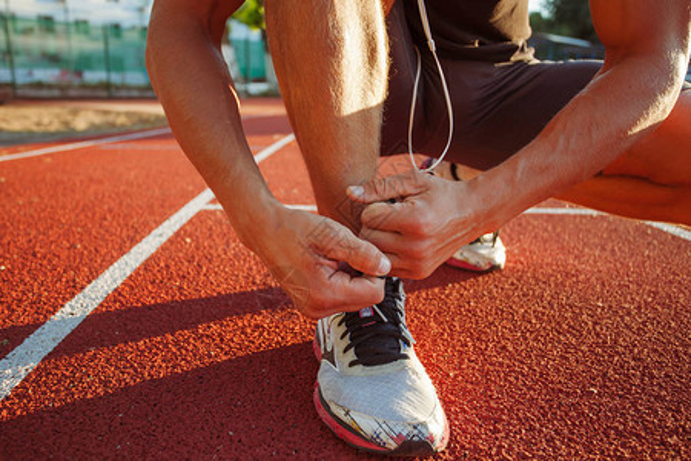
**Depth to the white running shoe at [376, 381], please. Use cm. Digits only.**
55

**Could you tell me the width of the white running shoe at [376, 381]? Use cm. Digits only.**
10

